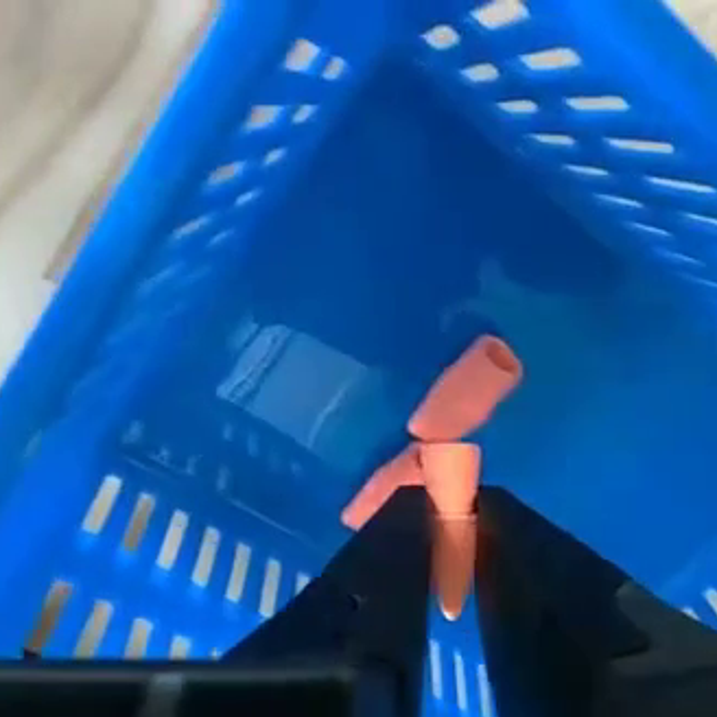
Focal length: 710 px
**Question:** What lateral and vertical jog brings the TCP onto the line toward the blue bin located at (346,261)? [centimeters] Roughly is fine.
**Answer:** left 2 centimetres, up 4 centimetres

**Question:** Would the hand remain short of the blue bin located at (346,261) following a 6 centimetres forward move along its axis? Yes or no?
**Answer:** no

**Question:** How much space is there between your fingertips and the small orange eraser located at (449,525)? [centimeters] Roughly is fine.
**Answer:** 1 centimetre

